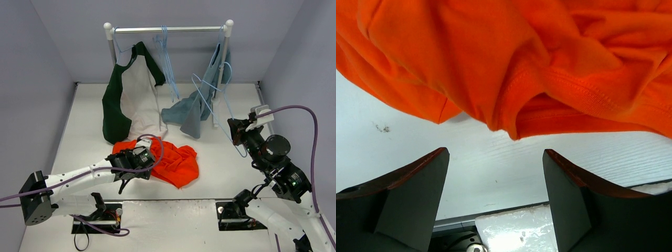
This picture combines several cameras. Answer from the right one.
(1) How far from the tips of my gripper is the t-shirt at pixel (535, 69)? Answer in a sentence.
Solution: The gap is 0.065 m.
